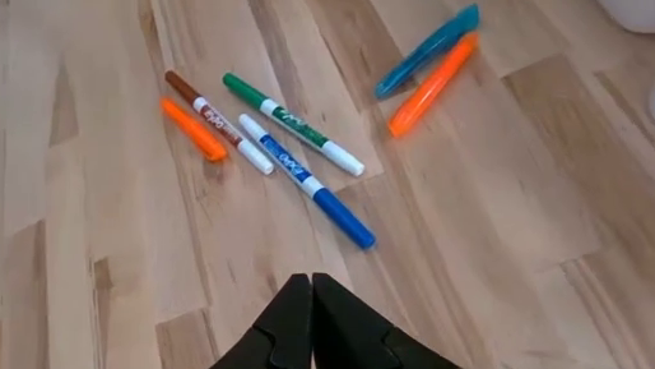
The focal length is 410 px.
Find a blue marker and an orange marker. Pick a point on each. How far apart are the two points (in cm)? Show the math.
Blue marker: at (338, 212), depth ≈ 24.9 cm
Orange marker: at (417, 104), depth ≈ 26.0 cm
Difference across the image ≈ 8.6 cm
Depth difference = 26.0 − 24.9 = 1.1 cm
Total distance = √(difference across the image² + depth difference²) = √(8.6² + 1.1²) = 8.7 cm
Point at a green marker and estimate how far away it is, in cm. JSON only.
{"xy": [242, 90], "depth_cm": 30.8}
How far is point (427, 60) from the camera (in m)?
0.28
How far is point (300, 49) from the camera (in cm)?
31.6
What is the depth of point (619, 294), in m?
0.20
